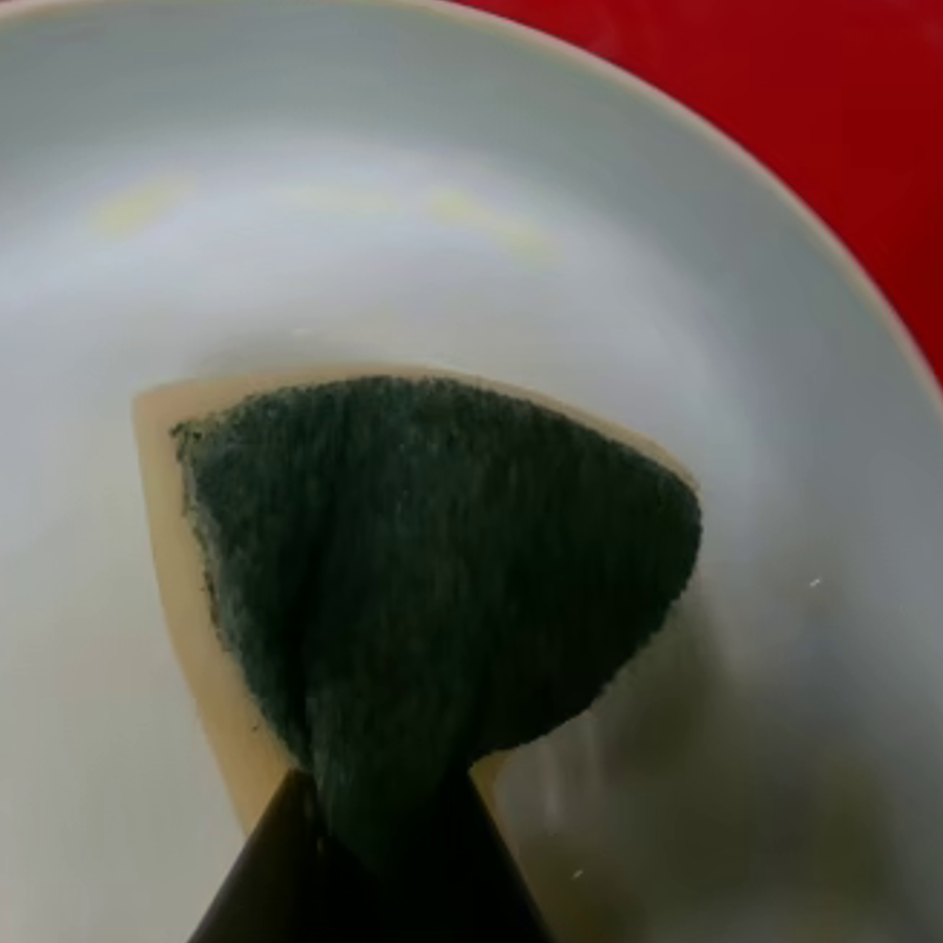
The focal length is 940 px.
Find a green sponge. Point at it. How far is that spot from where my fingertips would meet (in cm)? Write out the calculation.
Where the fingertips would meet: pixel (373, 813), depth ≈ 9.5 cm
Green sponge: pixel (448, 540), depth ≈ 10.4 cm
Forward = object depth - fingertip depth = 10.4 - 9.5 = 0.9 cm
Right of the fingertips ≈ 0.8 cm
Down from the fingertips ≈ -2.7 cm
Straight-line distance = √(forward² + right² + down²) = √(0.9² + 0.8² + (-2.7)²) = 3.0 cm
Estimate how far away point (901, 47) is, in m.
0.149
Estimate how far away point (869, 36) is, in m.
0.148
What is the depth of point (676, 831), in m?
0.127
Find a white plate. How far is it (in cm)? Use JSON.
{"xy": [122, 188], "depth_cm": 12.0}
